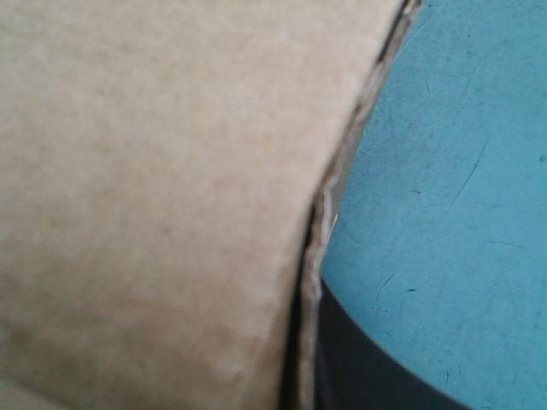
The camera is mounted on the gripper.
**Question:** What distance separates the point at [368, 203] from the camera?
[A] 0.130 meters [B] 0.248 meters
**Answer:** [B] 0.248 meters

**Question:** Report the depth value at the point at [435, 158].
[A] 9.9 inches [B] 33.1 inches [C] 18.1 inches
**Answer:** [A] 9.9 inches

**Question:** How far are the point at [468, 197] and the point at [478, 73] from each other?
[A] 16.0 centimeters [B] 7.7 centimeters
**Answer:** [B] 7.7 centimeters

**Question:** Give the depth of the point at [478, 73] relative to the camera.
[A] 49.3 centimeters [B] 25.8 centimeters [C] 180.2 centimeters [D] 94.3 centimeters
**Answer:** [B] 25.8 centimeters

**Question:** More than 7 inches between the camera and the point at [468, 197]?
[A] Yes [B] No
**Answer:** [A] Yes

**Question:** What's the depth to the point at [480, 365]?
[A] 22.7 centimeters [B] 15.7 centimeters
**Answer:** [A] 22.7 centimeters

